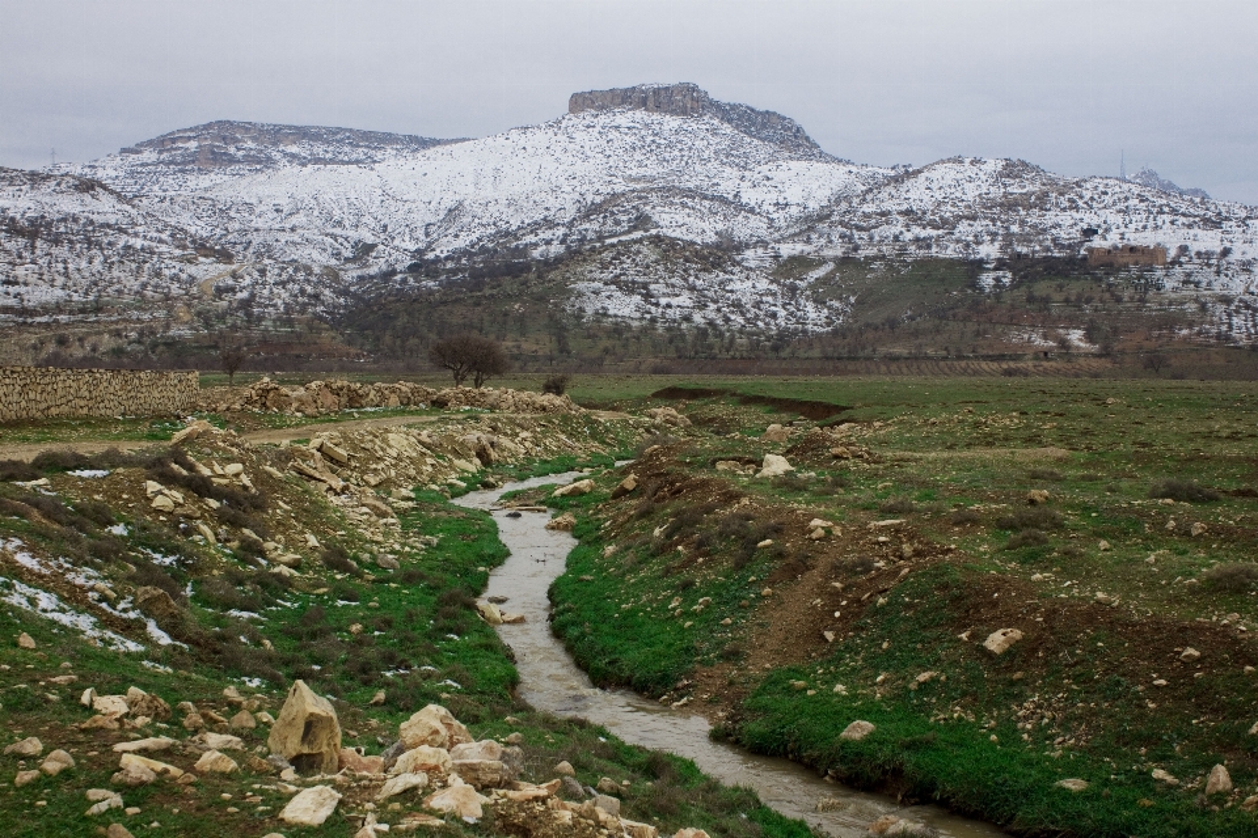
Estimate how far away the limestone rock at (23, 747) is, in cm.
815.6
